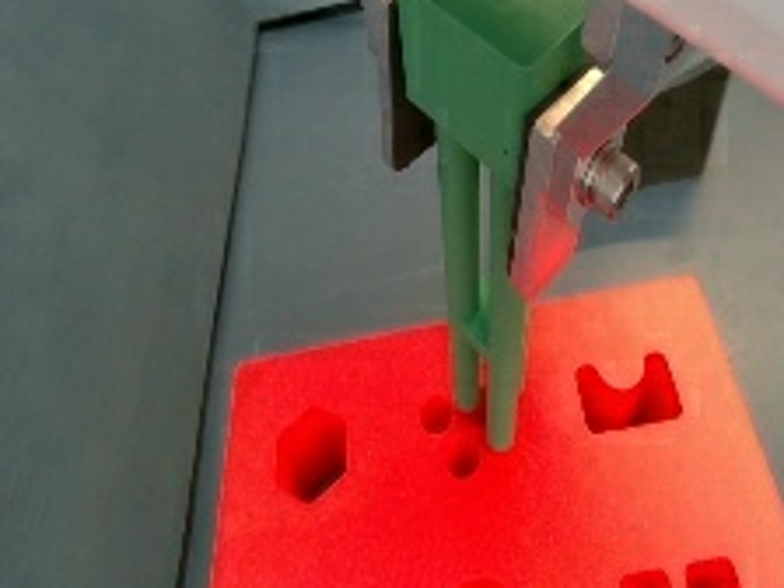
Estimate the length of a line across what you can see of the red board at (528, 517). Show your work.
Actual size ≈ 22.8 cm
Edge pixels: (222, 521), (782, 514)
Apparent size = √((782 − 222)² + (521 − 514)²) = 560 px
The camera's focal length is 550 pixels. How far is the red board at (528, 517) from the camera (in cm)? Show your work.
Depth = focal length × actual size / apparent size = 550 × 22.8 / 560 = 22.4 cm
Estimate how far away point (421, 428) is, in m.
0.246
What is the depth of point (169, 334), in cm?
31.9
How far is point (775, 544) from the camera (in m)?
0.206
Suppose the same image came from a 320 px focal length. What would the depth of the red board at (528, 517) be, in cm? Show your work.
Depth = focal length × actual size / apparent size = 320 × 22.8 / 560 = 13.0 cm
